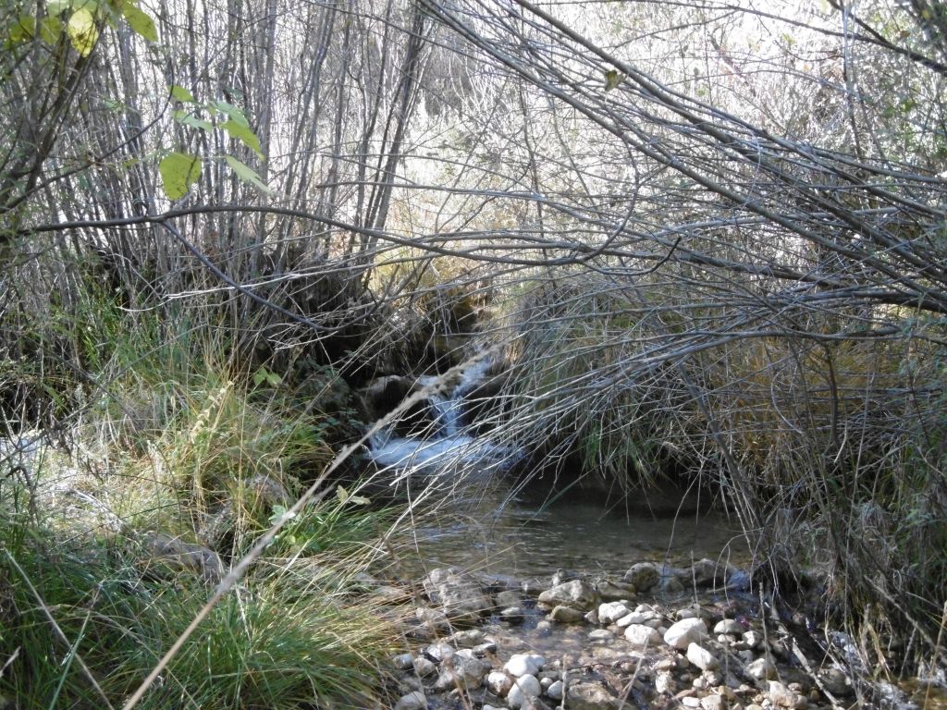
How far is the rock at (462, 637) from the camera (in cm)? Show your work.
Opposite edges: (445, 641), (484, 637)
Actual size ≈ 16.1 cm
Apparent size = √((484 - 445)² + (641 - 637)²) = 39 px
Focal length ≈ 880 px
Depth = focal length · actual size / apparent size = 880 · 16.1 / 39 = 363.3 cm
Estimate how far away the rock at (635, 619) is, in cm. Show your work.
Opposite edges: (616, 621), (660, 617)
Actual size ≈ 19.5 cm
Apparent size = √((660 - 616)² + (621 - 617)²) = 44 px
Depth = focal length · actual size / apparent size = 880 · 19.5 / 44 = 390.0 cm
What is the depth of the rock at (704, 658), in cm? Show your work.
Opposite edges: (687, 647), (717, 668)
Actual size ≈ 14.6 cm
Apparent size = √((717 - 687)² + (668 - 647)²) = 37 px
Depth = focal length · actual size / apparent size = 880 · 14.6 / 37 = 347.2 cm
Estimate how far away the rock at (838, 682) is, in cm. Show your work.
Opposite edges: (826, 668), (848, 697)
Actual size ≈ 13.9 cm
Apparent size = √((848 - 826)² + (697 - 668)²) = 36 px
Depth = focal length · actual size / apparent size = 880 · 13.9 / 36 = 339.8 cm
